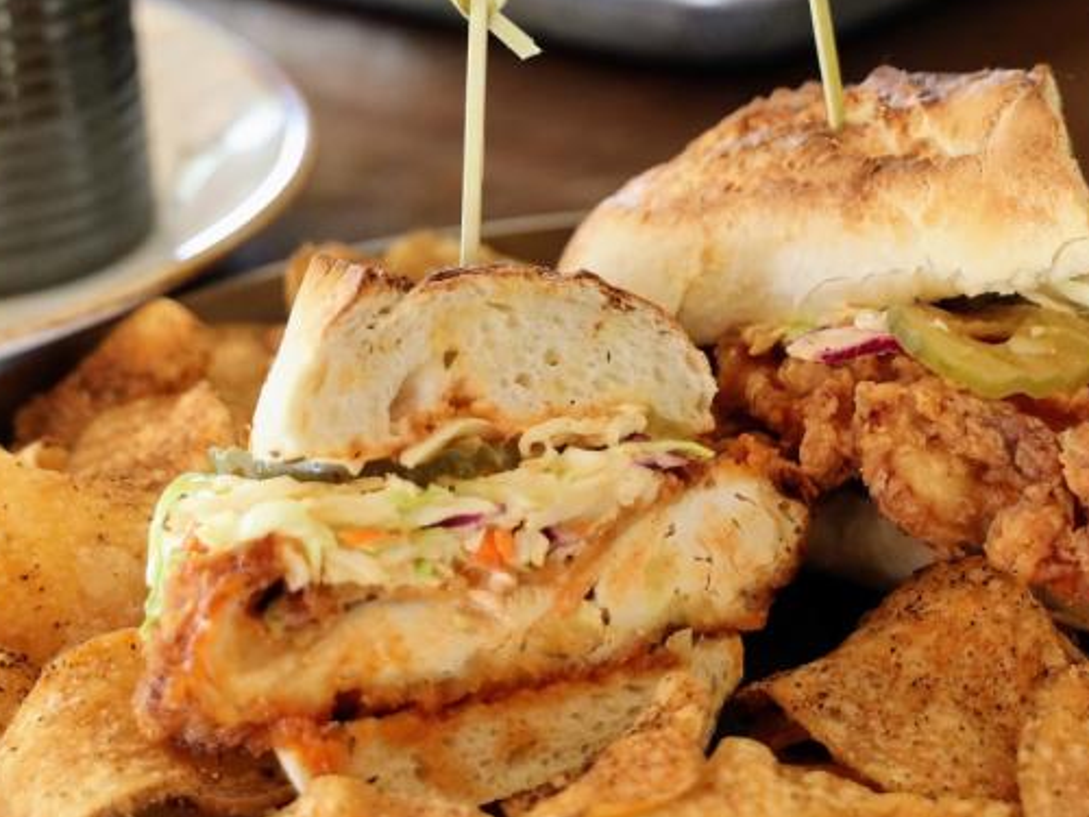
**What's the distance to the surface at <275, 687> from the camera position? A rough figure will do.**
68cm.

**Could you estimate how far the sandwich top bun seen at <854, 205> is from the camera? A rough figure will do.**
72cm.

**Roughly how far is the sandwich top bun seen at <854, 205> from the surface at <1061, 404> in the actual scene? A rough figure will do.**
5cm.

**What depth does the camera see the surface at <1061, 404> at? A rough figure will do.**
72cm.

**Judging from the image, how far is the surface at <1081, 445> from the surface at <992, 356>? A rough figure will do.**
2cm.

